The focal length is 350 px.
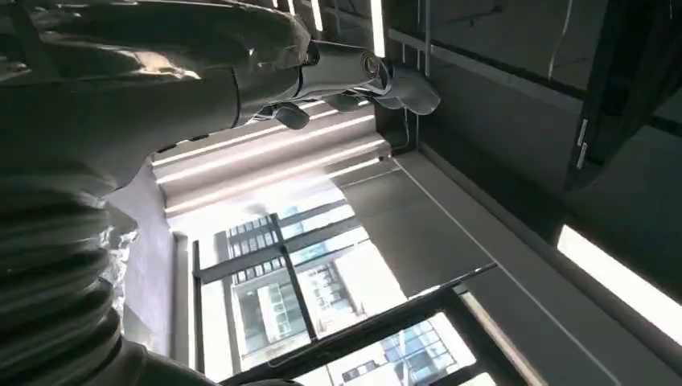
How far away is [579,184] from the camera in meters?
0.711
